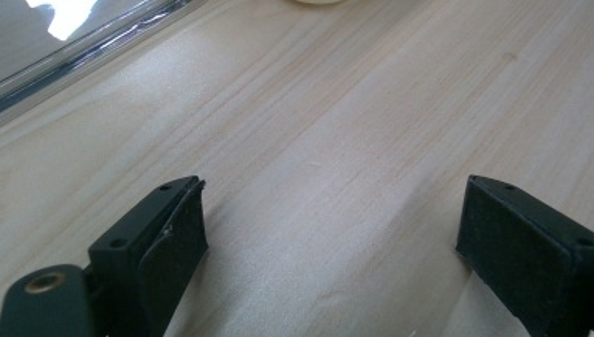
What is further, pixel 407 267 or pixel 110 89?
pixel 110 89

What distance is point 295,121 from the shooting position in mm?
127

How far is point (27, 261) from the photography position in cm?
10.2

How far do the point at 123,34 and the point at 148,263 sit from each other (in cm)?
12.5

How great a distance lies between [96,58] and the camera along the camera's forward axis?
14.2 centimetres

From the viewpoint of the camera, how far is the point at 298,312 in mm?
95

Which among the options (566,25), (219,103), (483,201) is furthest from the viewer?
(566,25)

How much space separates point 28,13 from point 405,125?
176 millimetres

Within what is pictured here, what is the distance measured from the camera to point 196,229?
8.6 centimetres

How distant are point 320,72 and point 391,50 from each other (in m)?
0.03

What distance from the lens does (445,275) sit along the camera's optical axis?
0.327 feet

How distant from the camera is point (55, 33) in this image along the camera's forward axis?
0.490ft

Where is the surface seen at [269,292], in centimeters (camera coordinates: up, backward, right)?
(-3.6, -9.7, -0.8)

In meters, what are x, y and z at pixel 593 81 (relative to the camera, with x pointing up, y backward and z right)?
(0.036, -0.137, 0.122)

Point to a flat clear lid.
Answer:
(64, 42)

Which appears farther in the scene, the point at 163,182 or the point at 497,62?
the point at 497,62

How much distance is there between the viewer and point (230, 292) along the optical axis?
0.320 ft

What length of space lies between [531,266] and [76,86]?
0.16m
